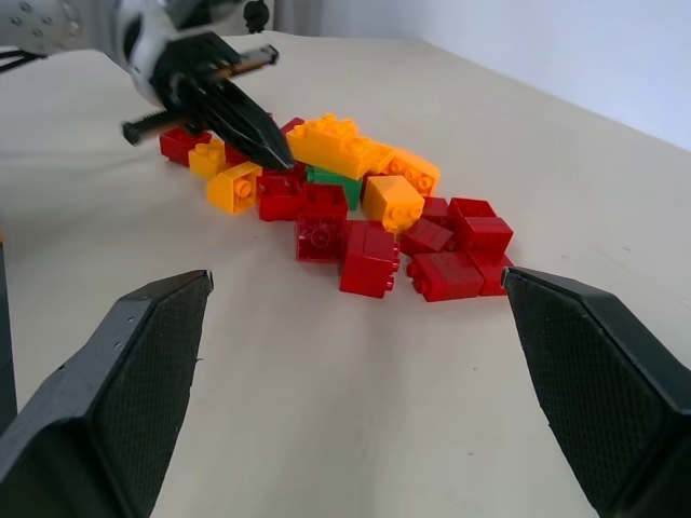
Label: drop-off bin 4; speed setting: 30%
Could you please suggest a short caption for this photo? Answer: A robot gripper reaches toward a pile of colourful toy bricks on a pale surface.
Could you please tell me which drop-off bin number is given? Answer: The drop-off bin number given is 4.
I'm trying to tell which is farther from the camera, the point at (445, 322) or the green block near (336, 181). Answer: The green block near (336, 181).
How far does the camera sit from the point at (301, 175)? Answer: 0.330 m.
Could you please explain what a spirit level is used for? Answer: A spirit level is used to check whether a surface is perfectly horizontal or vertical.
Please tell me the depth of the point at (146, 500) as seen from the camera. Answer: 0.068 m.
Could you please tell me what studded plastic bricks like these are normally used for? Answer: They are normally used for building things by snapping them together, often as a toy.
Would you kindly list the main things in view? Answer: In view are red, yellow-orange and green toy bricks, a pale surface, dark gripper fingers at the edges, and part of another robotic arm.
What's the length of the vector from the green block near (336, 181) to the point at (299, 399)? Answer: 0.172 m.
